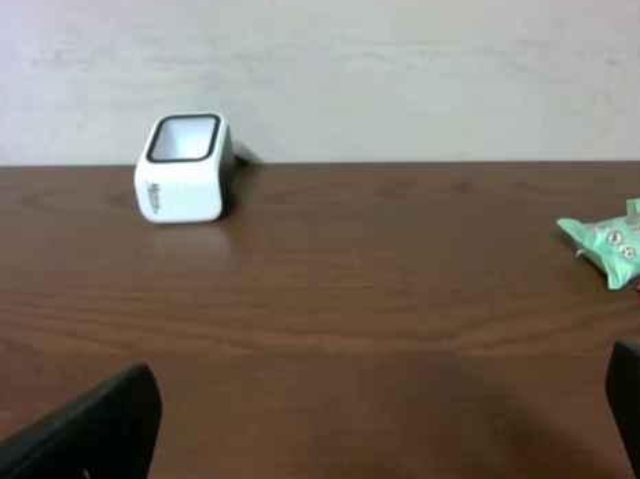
The estimated depth of the teal packet at [613, 240] from the camera is fifteen inches.
The left/right displacement of the teal packet at [613, 240] relative to the tool tip is eight inches to the right.
